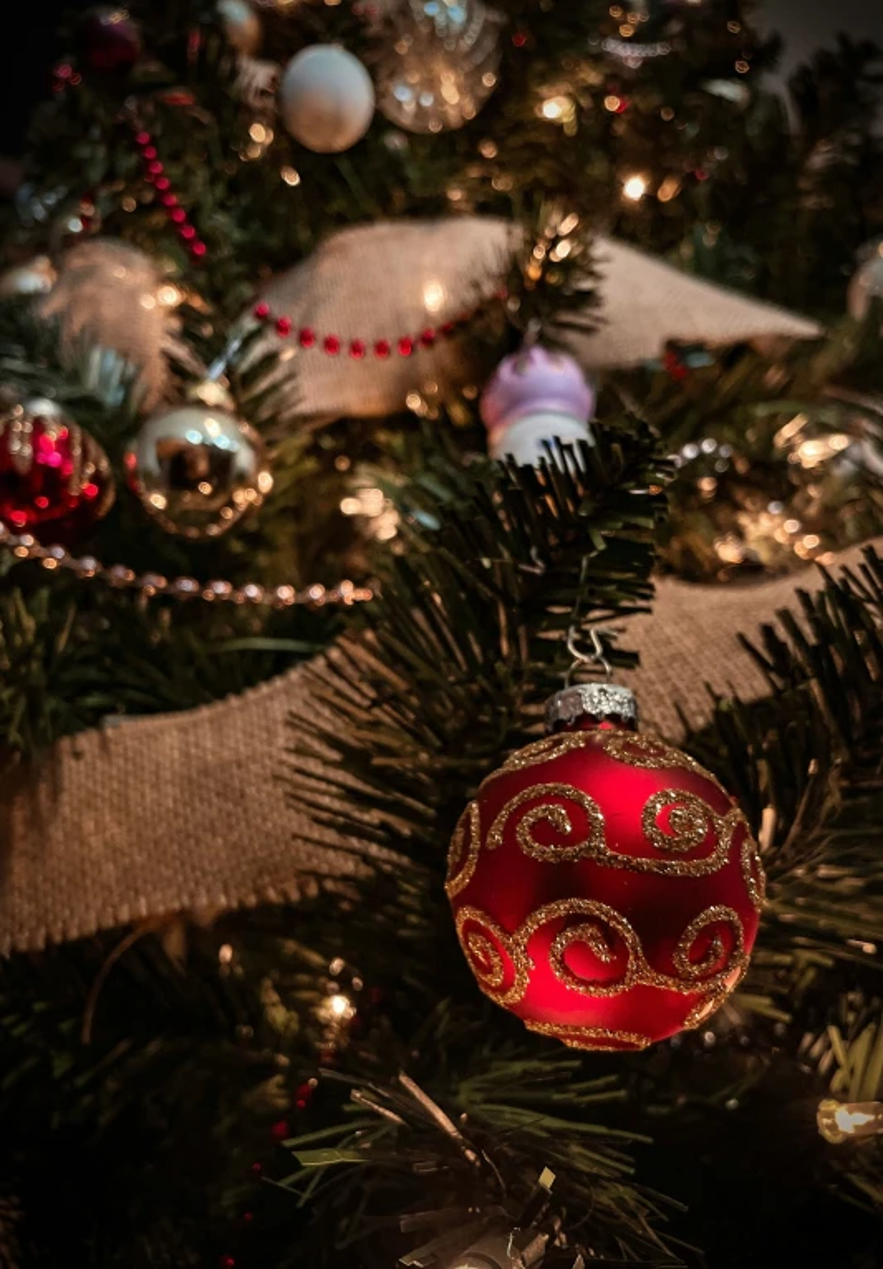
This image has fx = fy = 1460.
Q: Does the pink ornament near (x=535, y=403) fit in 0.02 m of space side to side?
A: No
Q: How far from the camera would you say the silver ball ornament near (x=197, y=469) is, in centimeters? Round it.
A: I'd say 49 cm.
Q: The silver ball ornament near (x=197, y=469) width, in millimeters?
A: Something like 50 mm.
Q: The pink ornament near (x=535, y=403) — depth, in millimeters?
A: About 512 mm.
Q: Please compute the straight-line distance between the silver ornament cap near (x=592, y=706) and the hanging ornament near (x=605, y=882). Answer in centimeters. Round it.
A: roughly 5 cm
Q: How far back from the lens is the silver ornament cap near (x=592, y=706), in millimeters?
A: Approximately 359 mm.
